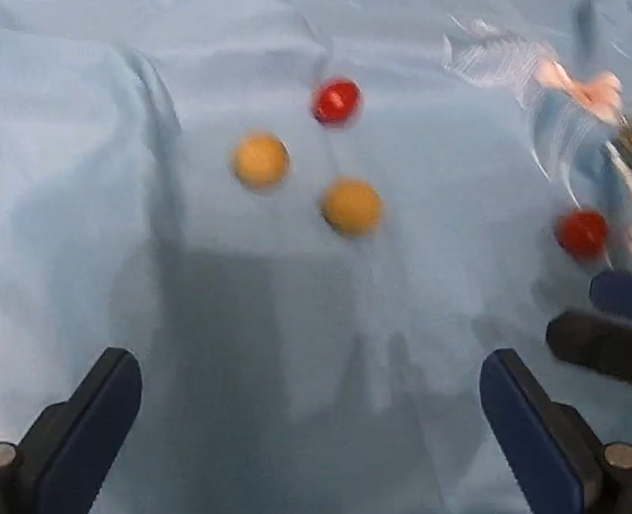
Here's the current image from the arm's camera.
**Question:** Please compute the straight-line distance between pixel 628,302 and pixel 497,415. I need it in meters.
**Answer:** Approximately 0.105 meters.

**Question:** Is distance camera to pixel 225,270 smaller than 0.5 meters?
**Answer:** Yep.

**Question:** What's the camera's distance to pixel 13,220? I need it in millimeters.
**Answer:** Roughly 186 millimeters.

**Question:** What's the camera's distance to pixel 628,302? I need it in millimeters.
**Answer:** 165 millimeters or so.

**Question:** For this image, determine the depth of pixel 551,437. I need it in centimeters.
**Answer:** Around 7.8 centimeters.

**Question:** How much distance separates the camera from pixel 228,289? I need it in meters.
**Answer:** About 0.198 meters.

